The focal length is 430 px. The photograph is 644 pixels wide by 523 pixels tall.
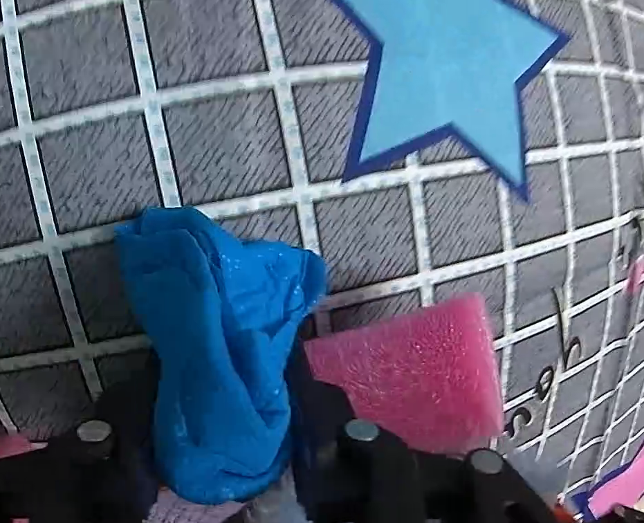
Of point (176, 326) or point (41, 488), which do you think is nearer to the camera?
point (41, 488)

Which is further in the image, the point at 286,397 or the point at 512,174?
the point at 512,174

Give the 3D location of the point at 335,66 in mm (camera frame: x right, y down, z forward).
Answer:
(7, -65, 133)

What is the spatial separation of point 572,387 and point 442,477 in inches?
7.28

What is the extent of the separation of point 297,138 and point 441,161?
0.185 feet

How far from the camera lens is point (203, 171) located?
128 millimetres

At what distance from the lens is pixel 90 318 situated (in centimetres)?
12.7

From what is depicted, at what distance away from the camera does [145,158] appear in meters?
0.12

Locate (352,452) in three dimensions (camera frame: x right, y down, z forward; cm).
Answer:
(0.8, 3.8, 7.9)

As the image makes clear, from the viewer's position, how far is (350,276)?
0.498ft

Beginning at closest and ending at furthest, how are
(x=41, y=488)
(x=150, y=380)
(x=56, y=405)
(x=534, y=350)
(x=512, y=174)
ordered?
(x=41, y=488) < (x=150, y=380) < (x=56, y=405) < (x=512, y=174) < (x=534, y=350)

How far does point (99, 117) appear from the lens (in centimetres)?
11.4

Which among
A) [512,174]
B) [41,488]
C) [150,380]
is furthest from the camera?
[512,174]

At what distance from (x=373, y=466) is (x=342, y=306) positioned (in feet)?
0.27

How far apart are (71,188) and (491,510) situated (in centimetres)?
14.1

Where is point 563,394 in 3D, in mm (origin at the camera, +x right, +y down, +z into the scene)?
(143, 75, 209)

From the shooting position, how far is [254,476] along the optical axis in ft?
0.28

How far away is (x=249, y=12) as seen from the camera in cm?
12.1

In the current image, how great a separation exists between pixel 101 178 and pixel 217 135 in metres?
0.04

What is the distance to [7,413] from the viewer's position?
123mm

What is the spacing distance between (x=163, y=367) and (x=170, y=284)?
20 mm

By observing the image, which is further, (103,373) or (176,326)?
(103,373)

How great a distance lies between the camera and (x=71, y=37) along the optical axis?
104 millimetres
